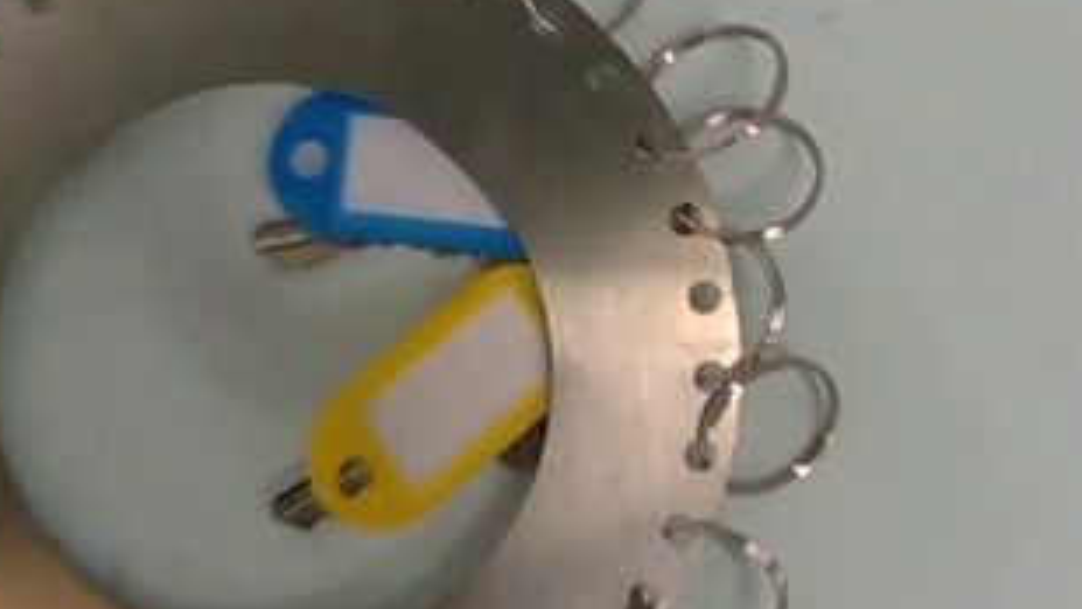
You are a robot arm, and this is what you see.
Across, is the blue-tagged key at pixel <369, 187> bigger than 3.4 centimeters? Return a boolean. False
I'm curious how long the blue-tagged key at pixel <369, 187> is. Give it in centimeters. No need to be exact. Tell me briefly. Somewhere around 4 centimeters.
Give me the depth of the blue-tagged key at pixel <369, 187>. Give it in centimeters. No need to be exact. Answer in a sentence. Its depth is about 23 centimeters.
